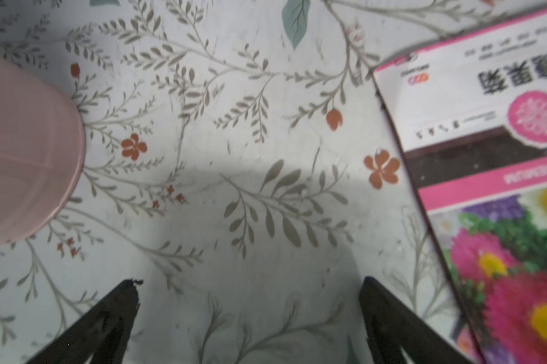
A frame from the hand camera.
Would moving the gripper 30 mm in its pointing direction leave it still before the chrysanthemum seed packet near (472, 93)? yes
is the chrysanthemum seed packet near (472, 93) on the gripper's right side yes
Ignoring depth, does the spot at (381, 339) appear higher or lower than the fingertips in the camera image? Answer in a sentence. The spot at (381, 339) is lower in the camera image.
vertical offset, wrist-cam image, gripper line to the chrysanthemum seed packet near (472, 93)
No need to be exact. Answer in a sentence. In the wrist view, the vertical jog that puts the tool tip in line with the chrysanthemum seed packet near (472, 93) is 68 mm up.
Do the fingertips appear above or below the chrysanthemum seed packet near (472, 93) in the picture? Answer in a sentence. In the picture, the fingertips are below the chrysanthemum seed packet near (472, 93).
